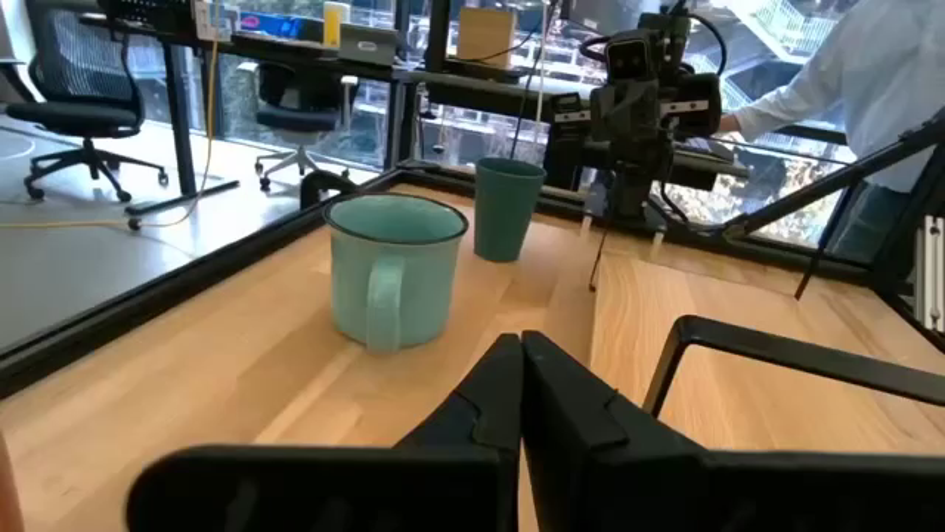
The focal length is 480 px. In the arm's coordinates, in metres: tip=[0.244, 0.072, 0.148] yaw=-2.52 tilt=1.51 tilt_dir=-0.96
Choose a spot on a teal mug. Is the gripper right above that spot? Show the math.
Teal mug: pixel (375, 305)
Going straight down, the gripper lands: below the picture
Error right in the picture ≈ -0.064 m
Error up in the picture ≈ 0.191 m
Picture right, in the arm's axes = (cos(yaw), sin(yaw)) = (cos(-2.52), sin(-2.52)) = (-0.813, -0.582)
Picture up, in the arm's axes = (-sin(yaw), cos(yaw)) = (0.582, -0.813)
Move = error right × picture right + error up × picture up = -0.064 × (-0.813, -0.582) + 0.191 × (0.582, -0.813) = (0.163, -0.118) m
Target = tip + move = (0.244, 0.072) + (0.163, -0.118) = (0.407, -0.046) m
Length of the move = √(0.163² + (-0.118)²) = 0.201 m
Lined up (within 0.02 m)? 0.201 ≥ 0.02, so no
